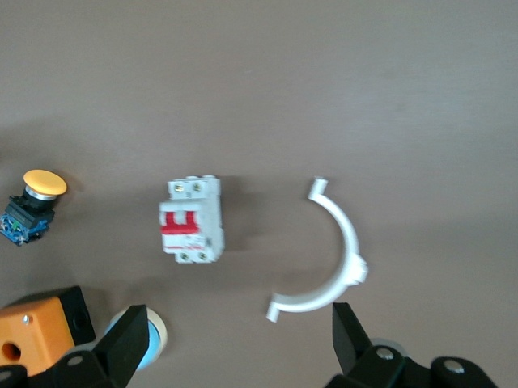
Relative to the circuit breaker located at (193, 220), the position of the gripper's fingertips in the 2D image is lower.
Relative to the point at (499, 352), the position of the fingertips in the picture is higher.
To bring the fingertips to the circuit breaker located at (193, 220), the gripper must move 45 mm to the left, 27 mm up and 102 mm forward.
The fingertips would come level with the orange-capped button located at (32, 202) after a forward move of 160 mm.
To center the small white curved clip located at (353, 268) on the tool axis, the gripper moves 100 mm to the right and 26 mm down.
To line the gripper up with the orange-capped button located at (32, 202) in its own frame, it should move 221 mm to the left and 34 mm up.
